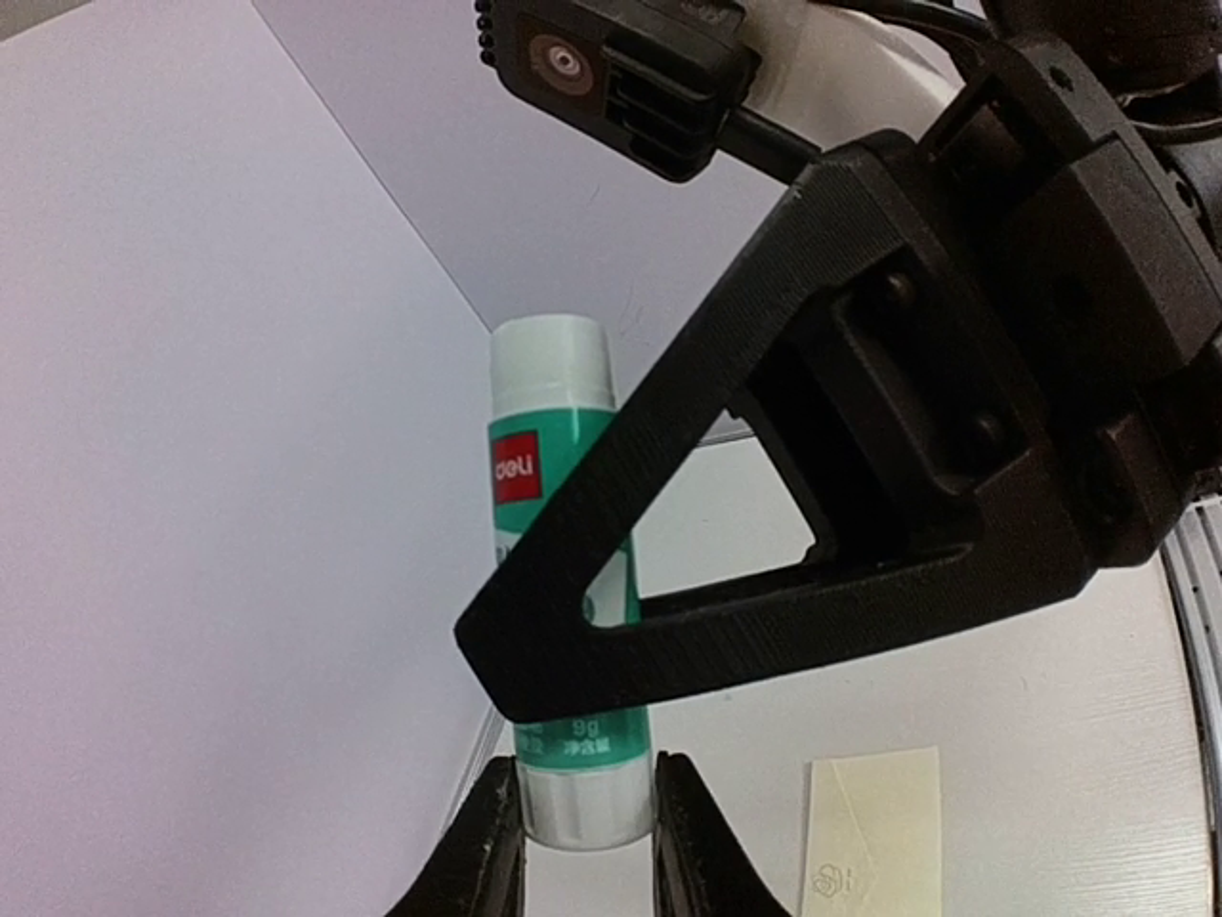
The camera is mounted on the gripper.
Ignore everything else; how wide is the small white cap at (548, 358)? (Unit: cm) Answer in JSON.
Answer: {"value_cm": 1.7}
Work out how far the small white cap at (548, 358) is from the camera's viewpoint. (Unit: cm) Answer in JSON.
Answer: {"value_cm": 8.9}
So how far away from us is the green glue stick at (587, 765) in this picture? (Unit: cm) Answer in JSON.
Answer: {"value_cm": 7.9}
